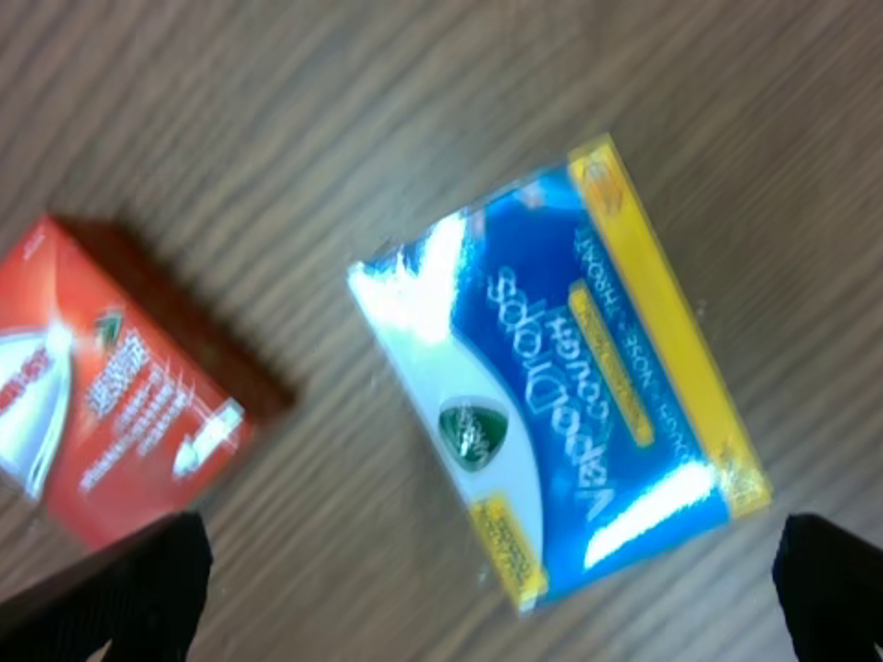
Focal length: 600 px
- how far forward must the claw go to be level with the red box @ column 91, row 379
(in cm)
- 7.9 centimetres in the pointing direction.
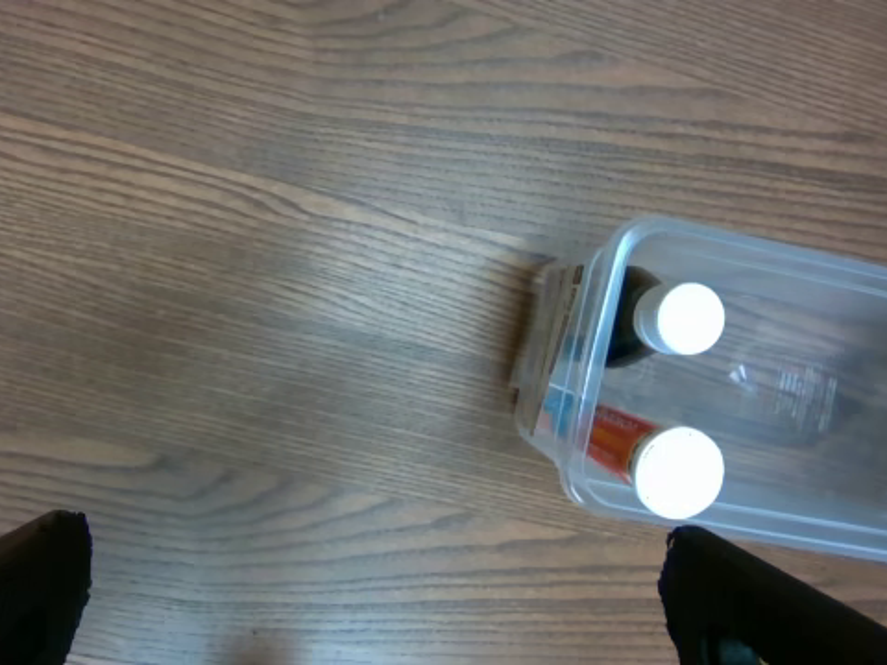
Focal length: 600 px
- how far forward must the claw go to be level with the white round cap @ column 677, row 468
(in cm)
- 10.4 centimetres in the pointing direction.
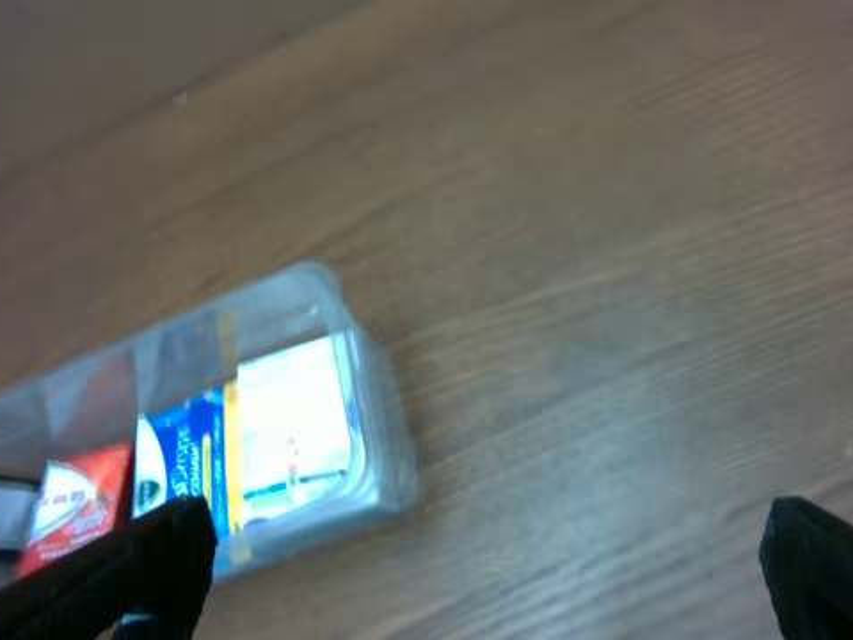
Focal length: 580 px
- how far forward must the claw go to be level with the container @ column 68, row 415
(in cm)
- 23.6 centimetres in the pointing direction.
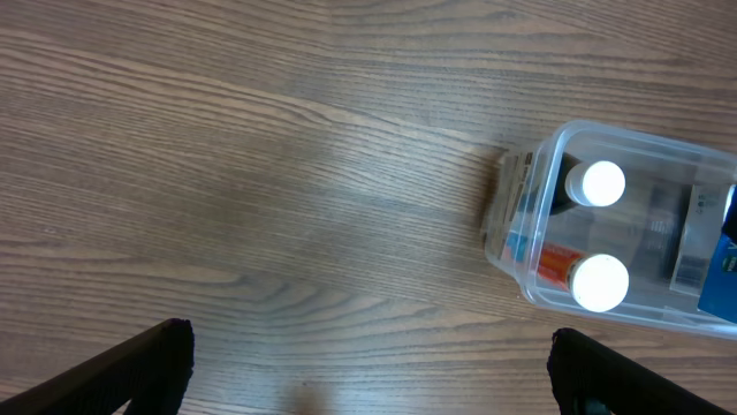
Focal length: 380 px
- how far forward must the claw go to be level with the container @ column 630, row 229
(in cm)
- 25.3 centimetres in the pointing direction.
